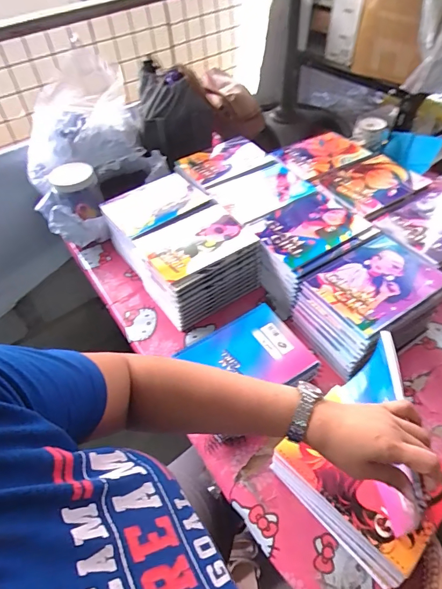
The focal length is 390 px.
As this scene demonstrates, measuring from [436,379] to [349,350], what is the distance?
0.558 ft

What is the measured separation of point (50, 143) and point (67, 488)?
2.758 feet

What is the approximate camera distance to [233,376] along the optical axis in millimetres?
438

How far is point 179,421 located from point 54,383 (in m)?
0.153

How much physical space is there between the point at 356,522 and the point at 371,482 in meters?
0.055

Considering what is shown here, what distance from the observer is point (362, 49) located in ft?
3.637

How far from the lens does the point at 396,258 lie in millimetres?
705

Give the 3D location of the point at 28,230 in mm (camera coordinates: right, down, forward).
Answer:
(-526, -176, 1073)

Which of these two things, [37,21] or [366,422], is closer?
[366,422]

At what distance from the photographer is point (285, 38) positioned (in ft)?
3.756

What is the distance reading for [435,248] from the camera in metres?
0.718

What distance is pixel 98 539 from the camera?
0.250 meters

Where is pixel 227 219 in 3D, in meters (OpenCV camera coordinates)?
(0.013, -0.155, 0.810)

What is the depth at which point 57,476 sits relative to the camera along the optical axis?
25.7cm

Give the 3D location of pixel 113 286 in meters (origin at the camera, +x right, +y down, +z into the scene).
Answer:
(-0.233, -0.016, 0.851)

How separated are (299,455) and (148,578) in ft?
1.059

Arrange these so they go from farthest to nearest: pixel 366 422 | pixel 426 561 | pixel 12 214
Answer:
1. pixel 12 214
2. pixel 426 561
3. pixel 366 422

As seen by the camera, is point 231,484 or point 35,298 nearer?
point 231,484

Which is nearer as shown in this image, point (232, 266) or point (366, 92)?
point (232, 266)

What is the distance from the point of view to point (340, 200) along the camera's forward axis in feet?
2.721

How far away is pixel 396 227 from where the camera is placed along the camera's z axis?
0.768m

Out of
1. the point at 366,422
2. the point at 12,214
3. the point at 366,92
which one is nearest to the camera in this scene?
the point at 366,422

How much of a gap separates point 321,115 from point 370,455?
45.01 inches
